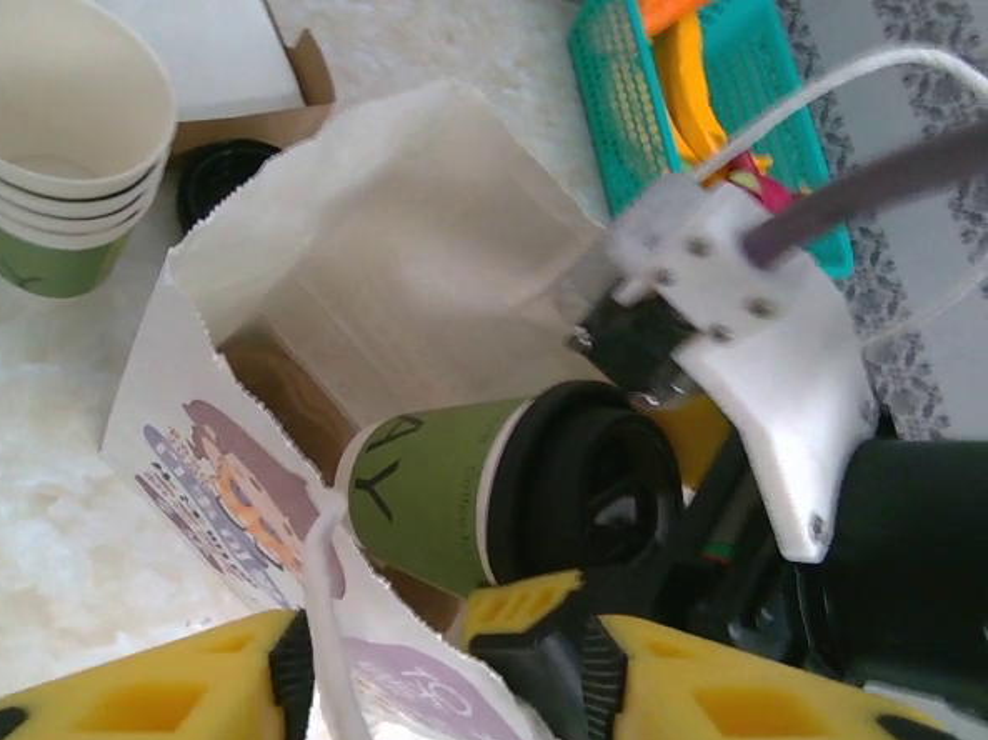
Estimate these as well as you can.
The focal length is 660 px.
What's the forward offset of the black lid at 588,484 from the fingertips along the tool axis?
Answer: 9.4 centimeters
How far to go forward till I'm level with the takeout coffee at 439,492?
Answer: 10.8 centimeters
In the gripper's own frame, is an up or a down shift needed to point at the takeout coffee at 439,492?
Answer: down
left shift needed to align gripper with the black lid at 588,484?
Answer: no
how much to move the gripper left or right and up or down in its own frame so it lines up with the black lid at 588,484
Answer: 4.1 centimeters right, 3.3 centimeters down
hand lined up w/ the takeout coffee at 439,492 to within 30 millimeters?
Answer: no
